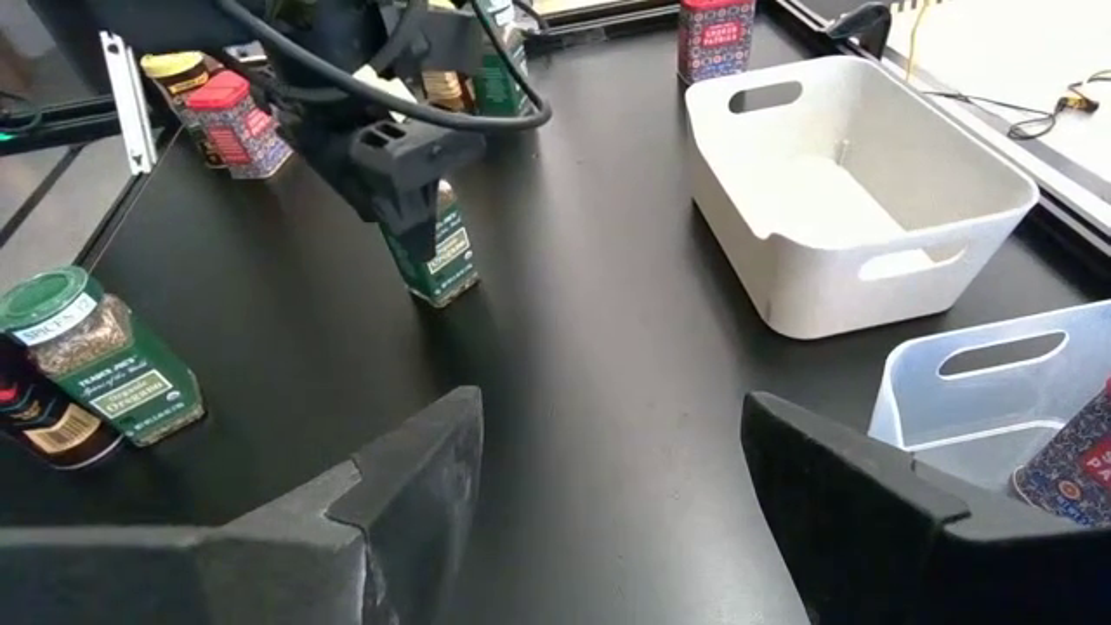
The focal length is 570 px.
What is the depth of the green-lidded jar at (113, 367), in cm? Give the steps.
Physical span ≈ 11.1 cm
Opposite edges: (27, 281), (175, 429)
Span in the image = sqrt((175 - 27)^2 + (429 - 281)^2) = 209 px
Depth = focal length * physical span / span in the image = 570 * 11.1 / 209 = 30.3 cm
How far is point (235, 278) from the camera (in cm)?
45.2
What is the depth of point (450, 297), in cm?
40.2
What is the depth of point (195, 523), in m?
0.306
